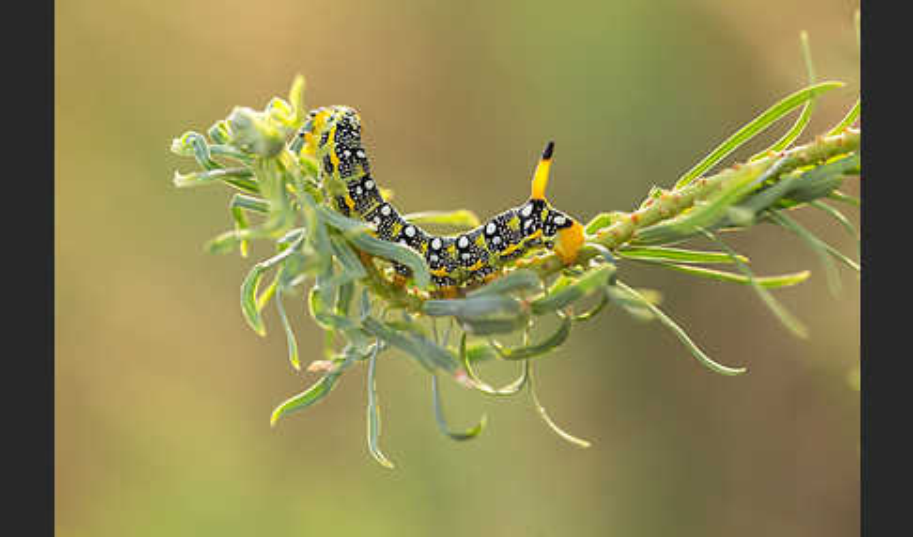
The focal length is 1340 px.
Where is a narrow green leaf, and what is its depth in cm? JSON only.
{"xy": [756, 128], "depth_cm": 16.5}
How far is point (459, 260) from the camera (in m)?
0.180
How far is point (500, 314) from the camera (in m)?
0.154
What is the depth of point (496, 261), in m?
0.181
